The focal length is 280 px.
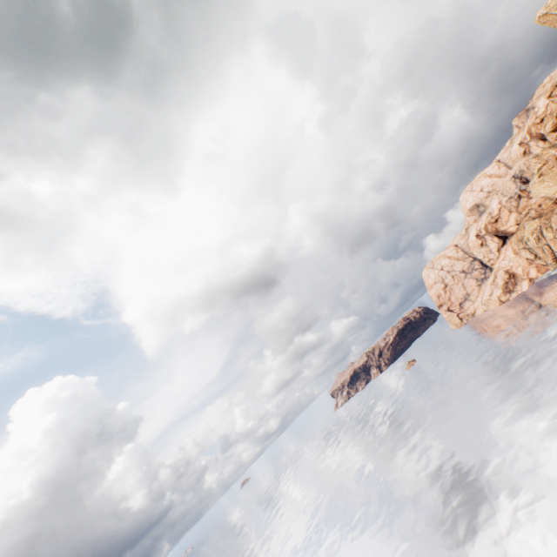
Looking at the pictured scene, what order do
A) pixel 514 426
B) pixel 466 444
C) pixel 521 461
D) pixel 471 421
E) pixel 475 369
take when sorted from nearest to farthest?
pixel 521 461 → pixel 514 426 → pixel 466 444 → pixel 471 421 → pixel 475 369

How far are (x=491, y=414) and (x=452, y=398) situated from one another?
19416 mm

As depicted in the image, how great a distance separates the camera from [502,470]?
41625mm

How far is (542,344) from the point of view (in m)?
59.9

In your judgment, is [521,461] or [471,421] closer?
[521,461]

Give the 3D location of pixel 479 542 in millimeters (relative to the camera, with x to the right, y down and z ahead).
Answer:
(25592, 33551, 35375)

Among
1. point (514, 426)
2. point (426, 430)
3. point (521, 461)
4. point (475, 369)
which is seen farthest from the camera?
point (475, 369)

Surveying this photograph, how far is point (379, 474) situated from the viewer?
71.6 m

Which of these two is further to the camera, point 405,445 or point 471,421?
point 405,445

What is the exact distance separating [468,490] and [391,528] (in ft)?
56.5

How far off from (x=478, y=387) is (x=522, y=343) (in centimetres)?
1512

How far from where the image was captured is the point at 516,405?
50844 millimetres

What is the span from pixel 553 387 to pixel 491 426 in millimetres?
12366

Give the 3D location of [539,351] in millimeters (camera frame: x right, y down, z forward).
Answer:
(55074, 15355, 58844)

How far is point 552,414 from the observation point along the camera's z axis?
140ft

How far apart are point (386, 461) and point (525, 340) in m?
46.0

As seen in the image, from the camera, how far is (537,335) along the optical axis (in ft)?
211

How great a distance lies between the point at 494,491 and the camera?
130 ft

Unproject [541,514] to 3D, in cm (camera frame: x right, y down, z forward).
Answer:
(3037, 2726, 3212)

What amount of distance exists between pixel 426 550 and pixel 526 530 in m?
15.7

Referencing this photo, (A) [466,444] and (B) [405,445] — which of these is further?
(B) [405,445]

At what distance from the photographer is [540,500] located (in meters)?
33.5

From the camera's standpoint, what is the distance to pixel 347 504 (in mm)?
72312
